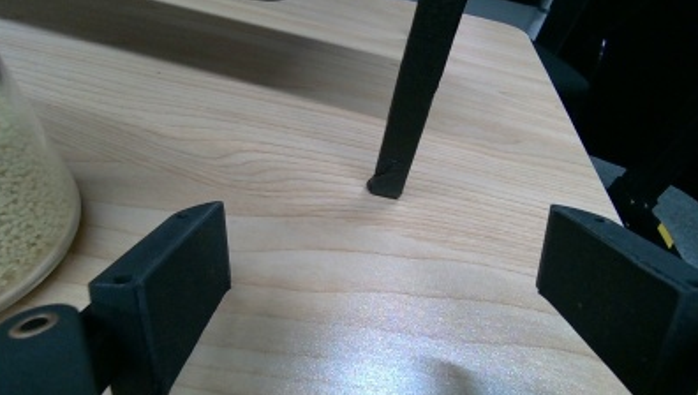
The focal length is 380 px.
depth from camera for the spot at [187, 381]
1. 8 inches
2. 1 inch
3. 2 inches
4. 4 inches
4
How much more depth does the spot at [540, 205] have than the spot at [568, 339], in inches? No need to be exact.
2 inches
what depth is the spot at [94, 16] at
1. 11 inches
2. 23 inches
1
depth of the spot at [527, 298]
1. 6 inches
2. 4 inches
1
